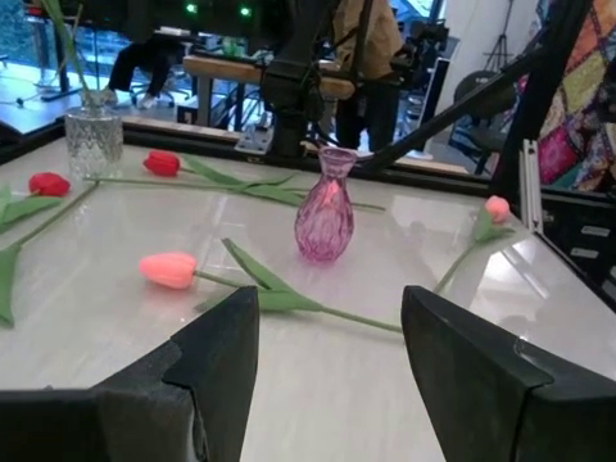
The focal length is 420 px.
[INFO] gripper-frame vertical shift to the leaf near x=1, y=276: 84 mm down
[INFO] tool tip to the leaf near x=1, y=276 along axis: 191 mm
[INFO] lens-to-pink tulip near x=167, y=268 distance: 339 mm
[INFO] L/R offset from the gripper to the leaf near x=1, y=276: 236 mm to the left
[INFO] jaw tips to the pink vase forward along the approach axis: 287 mm
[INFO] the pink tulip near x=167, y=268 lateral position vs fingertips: 113 mm to the left
